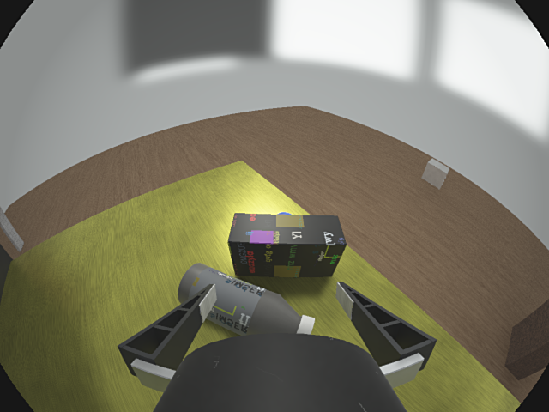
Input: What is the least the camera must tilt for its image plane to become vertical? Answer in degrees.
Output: Approximately 39 degrees
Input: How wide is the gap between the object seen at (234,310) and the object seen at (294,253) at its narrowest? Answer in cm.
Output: Approximately 1.9 cm
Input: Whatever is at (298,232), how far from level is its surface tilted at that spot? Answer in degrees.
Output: Approximately 0 degrees
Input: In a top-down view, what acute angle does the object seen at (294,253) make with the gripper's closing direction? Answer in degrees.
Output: Approximately 2 degrees
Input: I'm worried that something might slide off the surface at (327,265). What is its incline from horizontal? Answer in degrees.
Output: Approximately 90 degrees
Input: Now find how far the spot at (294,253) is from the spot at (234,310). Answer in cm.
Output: Approximately 9.2 cm
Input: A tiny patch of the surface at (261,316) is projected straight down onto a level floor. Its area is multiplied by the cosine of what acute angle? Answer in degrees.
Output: Approximately 19 degrees
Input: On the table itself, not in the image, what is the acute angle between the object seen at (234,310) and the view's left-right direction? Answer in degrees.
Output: Approximately 21 degrees
